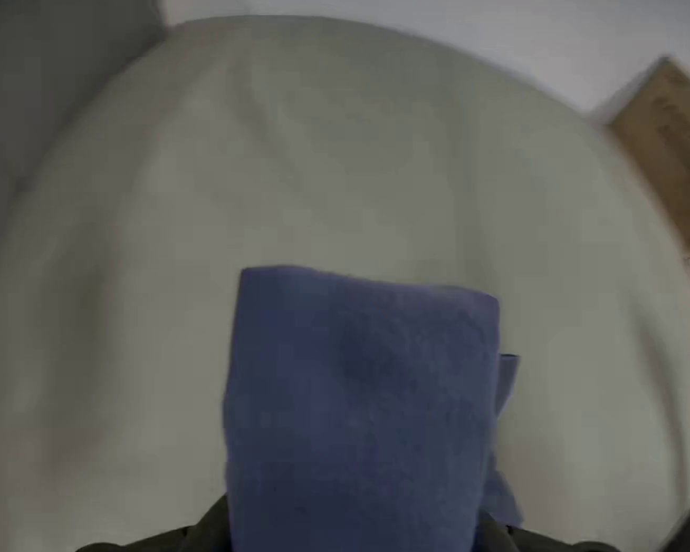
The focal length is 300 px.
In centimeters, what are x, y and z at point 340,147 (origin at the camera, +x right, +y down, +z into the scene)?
(-0.5, -14.3, 31.7)

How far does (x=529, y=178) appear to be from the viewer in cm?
37.7

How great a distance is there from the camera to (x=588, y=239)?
1.132 ft

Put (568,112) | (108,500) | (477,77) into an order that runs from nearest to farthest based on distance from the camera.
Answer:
(108,500) < (477,77) < (568,112)

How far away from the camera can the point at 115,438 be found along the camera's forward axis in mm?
149

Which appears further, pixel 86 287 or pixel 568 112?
pixel 568 112

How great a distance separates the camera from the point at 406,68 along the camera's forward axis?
497mm

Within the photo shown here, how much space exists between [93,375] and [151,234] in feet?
0.42

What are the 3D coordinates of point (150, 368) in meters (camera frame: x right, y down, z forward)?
(-0.140, 0.061, 0.178)

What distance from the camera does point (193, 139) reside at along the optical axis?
0.969 feet

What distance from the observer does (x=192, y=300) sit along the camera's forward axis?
207 mm

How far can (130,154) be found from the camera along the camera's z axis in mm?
275

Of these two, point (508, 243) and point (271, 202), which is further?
point (508, 243)

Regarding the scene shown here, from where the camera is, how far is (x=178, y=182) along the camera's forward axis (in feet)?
0.86

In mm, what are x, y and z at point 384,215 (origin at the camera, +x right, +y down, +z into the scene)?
(37, -57, 276)

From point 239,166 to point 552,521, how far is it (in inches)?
17.62

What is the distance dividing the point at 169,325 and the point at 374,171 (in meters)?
0.24

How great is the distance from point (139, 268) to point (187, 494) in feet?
0.59

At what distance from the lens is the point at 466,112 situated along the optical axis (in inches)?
17.27

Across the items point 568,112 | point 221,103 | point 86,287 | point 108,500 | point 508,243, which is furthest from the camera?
point 568,112

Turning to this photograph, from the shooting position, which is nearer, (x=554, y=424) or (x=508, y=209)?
(x=554, y=424)

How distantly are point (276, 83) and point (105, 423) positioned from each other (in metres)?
0.45

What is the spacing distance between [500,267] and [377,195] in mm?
140
